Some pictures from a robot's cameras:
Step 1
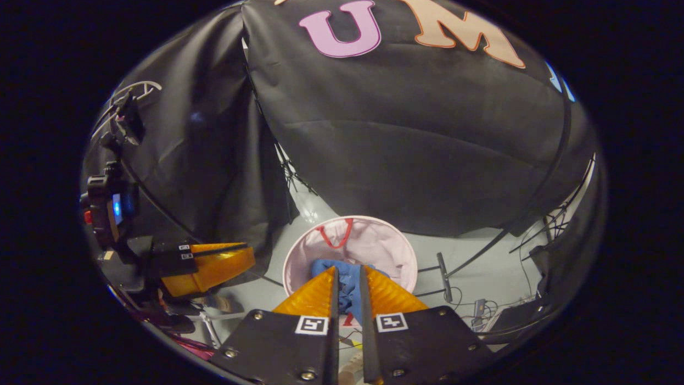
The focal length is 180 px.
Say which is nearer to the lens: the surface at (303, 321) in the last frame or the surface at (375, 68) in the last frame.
The surface at (303, 321) in the last frame.

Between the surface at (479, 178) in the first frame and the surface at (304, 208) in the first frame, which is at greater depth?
The surface at (304, 208) in the first frame.

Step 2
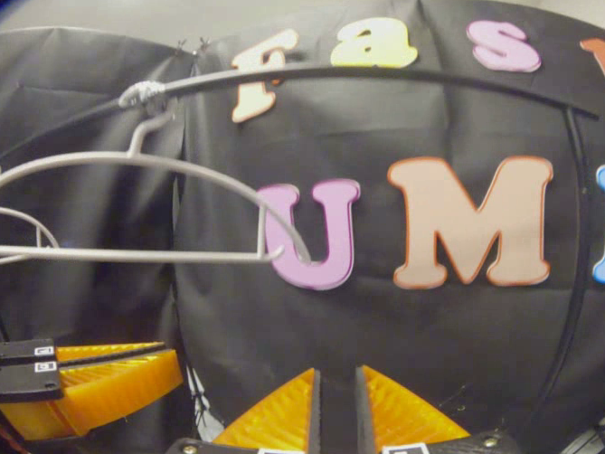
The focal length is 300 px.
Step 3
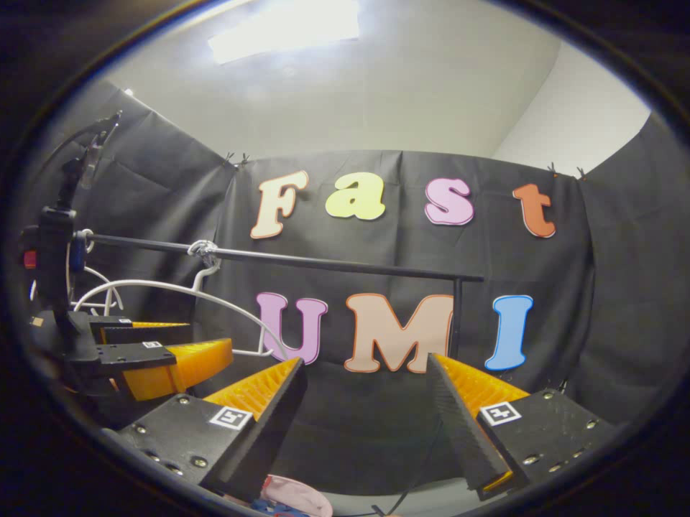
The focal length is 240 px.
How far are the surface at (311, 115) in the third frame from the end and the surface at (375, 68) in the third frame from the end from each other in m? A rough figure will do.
About 0.32 metres.

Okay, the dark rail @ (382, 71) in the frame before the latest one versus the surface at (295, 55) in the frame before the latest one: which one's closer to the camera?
The dark rail @ (382, 71) in the frame before the latest one.

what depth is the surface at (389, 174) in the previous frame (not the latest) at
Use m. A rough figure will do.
About 0.57 metres.

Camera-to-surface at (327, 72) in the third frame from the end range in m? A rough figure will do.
About 0.47 metres.

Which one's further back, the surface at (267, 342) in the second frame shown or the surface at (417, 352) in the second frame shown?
The surface at (267, 342) in the second frame shown.

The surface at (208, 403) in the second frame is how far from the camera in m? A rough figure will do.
About 0.83 metres.

